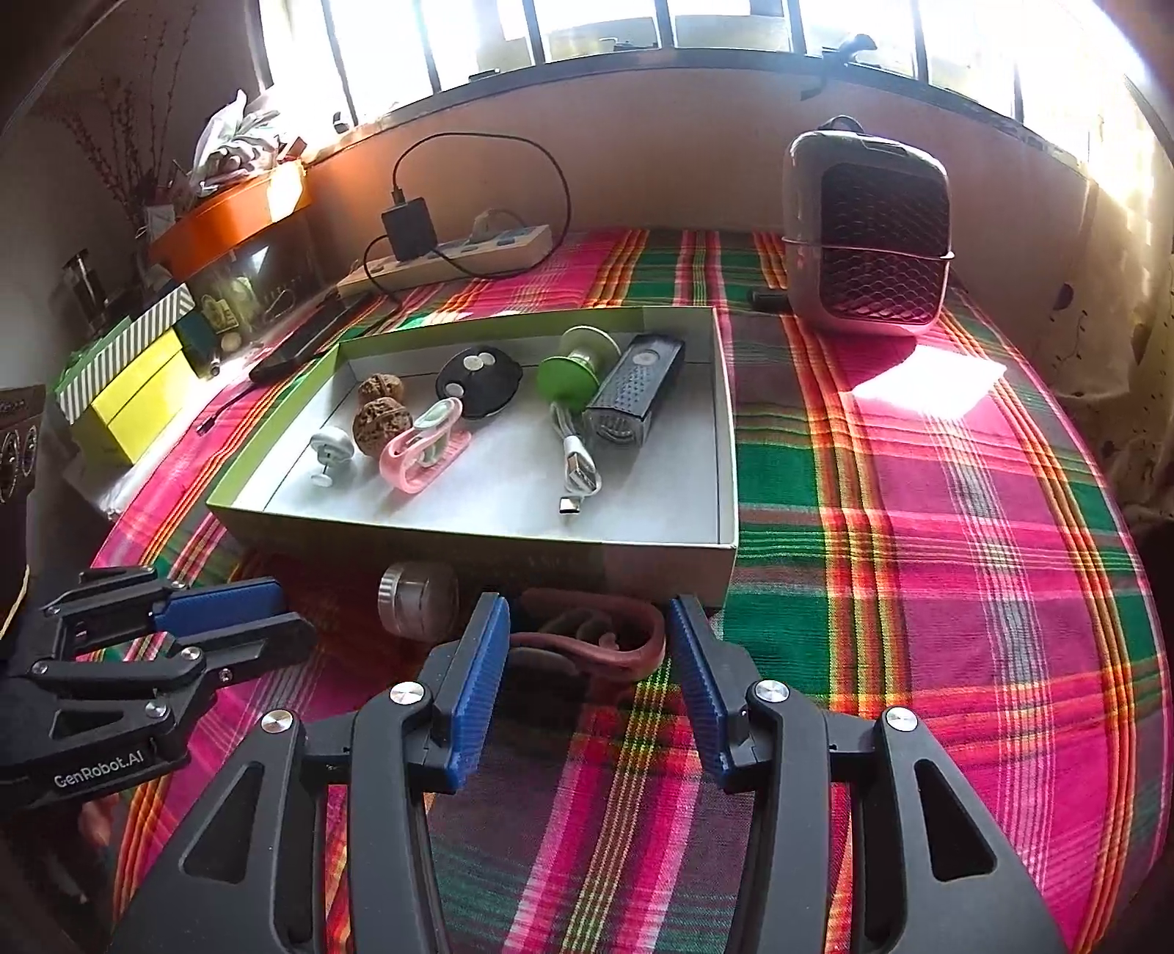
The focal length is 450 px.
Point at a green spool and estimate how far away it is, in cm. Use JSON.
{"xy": [588, 352], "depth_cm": 21.1}
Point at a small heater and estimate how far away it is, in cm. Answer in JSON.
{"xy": [866, 203], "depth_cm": 17.6}
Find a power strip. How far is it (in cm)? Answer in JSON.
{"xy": [515, 249], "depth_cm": 38.2}
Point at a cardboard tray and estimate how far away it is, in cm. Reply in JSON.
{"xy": [486, 518], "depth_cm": 18.3}
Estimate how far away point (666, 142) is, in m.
0.36
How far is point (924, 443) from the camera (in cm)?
17.4
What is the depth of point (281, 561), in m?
0.18
